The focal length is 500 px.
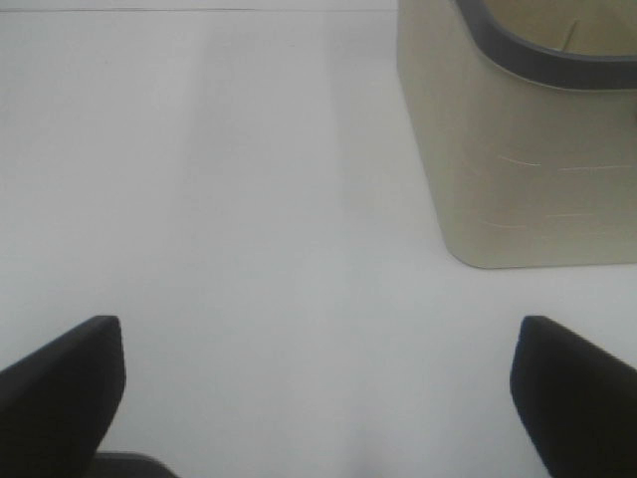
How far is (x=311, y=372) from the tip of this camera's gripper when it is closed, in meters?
0.256

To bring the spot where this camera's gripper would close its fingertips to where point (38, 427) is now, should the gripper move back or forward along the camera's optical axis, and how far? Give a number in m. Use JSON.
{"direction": "back", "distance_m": 0.034}

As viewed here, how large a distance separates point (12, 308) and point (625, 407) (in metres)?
0.438

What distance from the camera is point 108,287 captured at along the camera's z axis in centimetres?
41.5

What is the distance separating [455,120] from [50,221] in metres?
0.366

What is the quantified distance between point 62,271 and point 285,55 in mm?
368

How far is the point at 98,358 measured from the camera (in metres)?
0.106

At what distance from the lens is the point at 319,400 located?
1.154ft

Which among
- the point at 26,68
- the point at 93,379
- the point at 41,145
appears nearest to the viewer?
the point at 93,379

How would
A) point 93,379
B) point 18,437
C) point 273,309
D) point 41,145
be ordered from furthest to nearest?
1. point 41,145
2. point 273,309
3. point 93,379
4. point 18,437

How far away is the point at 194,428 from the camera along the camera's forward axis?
13.45 inches

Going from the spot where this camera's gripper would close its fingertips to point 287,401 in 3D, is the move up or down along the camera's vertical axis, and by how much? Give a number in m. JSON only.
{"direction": "down", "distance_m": 0.095}

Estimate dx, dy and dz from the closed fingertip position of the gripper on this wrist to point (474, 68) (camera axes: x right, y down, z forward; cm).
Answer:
(9.0, -12.0, 17.0)

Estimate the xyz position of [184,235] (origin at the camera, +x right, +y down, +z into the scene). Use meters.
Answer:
(-0.120, 0.012, 0.447)

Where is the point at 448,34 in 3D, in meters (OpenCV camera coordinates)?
(0.089, -0.128, 0.343)

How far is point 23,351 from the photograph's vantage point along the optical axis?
1.248ft

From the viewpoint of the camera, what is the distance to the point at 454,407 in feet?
1.138

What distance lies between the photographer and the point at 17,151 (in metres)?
0.521

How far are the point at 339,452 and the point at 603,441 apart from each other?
269mm

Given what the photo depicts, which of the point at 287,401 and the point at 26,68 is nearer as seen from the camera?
the point at 287,401

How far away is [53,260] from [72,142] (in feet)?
0.507

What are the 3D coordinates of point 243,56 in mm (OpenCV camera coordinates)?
(-95, -208, 629)

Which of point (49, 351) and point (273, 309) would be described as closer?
point (49, 351)

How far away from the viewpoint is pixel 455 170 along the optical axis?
365 mm

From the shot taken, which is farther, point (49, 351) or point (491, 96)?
point (491, 96)

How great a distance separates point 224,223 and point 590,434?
390 mm

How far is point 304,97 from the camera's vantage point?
0.573 metres
